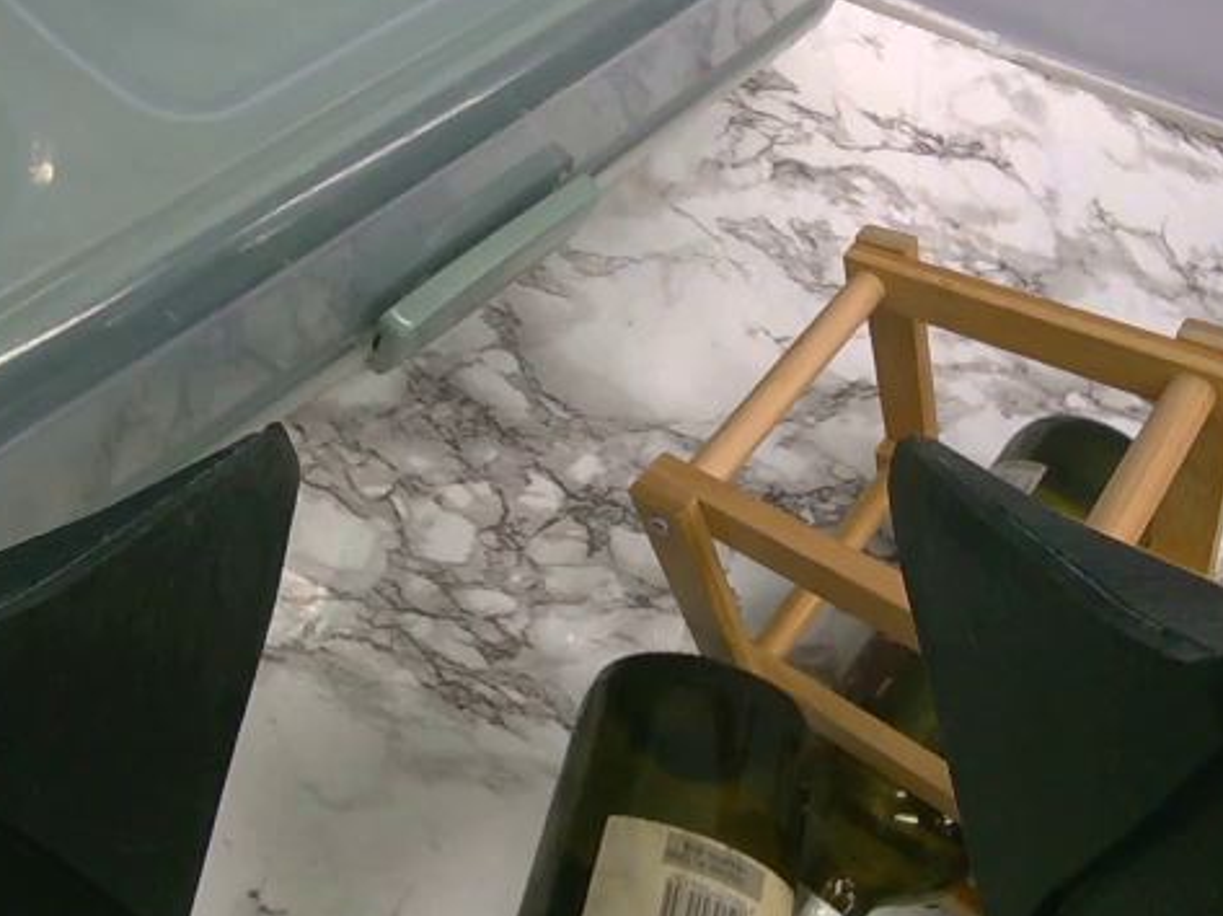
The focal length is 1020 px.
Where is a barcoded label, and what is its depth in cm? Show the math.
Location: (665, 881)
Opposite edges: (590, 877), (779, 877)
Size in pixels = 779 - 590 = 189 px
True size: about 5.0 cm
Depth = focal length * true size / size in pixels = 1020 * 5.0 / 189 = 27.0 cm
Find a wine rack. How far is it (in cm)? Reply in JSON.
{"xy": [890, 304], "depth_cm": 34.2}
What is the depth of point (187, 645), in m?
0.12
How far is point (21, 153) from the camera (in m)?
0.21
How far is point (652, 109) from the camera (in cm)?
36.3
